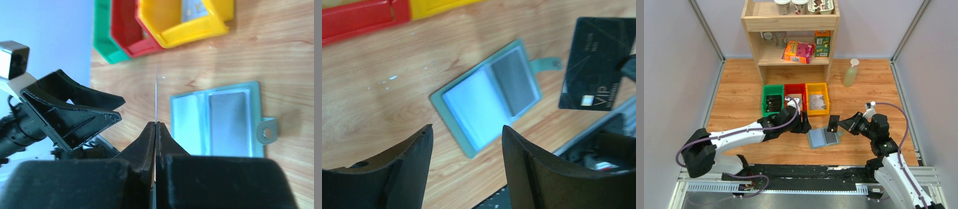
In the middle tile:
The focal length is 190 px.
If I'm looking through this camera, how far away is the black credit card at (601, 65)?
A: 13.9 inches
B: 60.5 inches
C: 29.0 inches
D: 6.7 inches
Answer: D: 6.7 inches
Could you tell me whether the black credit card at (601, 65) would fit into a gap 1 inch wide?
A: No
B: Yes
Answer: A: No
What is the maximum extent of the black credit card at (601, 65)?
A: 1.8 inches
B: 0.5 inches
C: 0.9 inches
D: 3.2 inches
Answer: D: 3.2 inches
